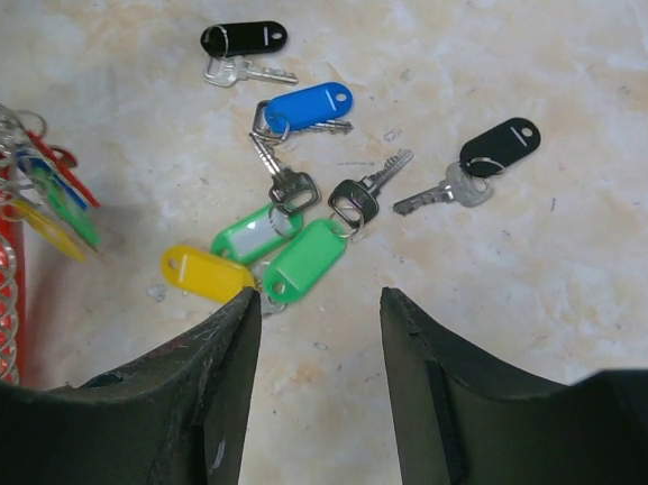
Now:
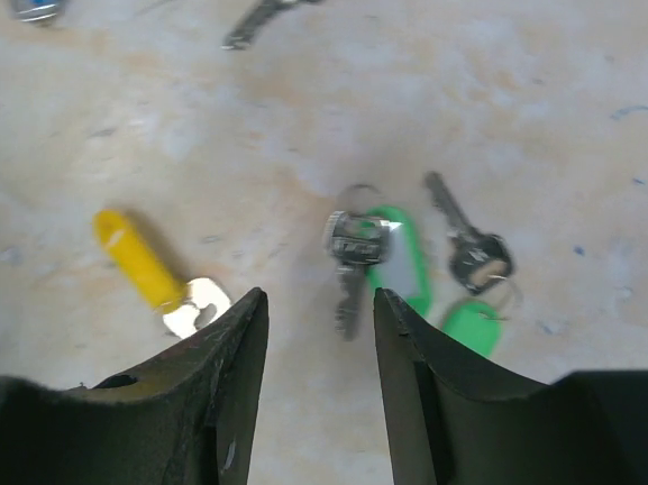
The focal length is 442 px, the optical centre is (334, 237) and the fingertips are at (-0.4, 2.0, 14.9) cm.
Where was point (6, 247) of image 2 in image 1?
[156, 284]
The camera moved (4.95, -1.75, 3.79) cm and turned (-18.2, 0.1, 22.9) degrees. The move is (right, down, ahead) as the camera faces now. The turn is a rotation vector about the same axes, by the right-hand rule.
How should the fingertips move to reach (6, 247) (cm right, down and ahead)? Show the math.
Match in image 1: (156, 284)
Lens distortion: small
With the camera's turn undone = (156, 284) rotated by (18.2, -0.1, -22.9) degrees = (161, 212)
Parallax in x = 161 − 6 = 155 px
Pixels from centre = 161 − 334 = -173 px
Depth = (focal length × move right − pixels from centre × move ahead) ÷ parallax = (442 × 4.95 − (-173) × 3.79) ÷ 155 = (2187.9 − (-655.67)) ÷ 155 = 2843.57 ÷ 155 = 18.3 cm
Right of the camera ≈ -13.8 cm
Down from the camera ≈ 0.4 cm
Offset = (right, down, depth) − fingertips = (-13.8, 0.4, 18.3) − (-0.4, 2.0, 14.9) = (-13.4, -1.6, 3.4) cm
Would closing now pinch that exact spot? no
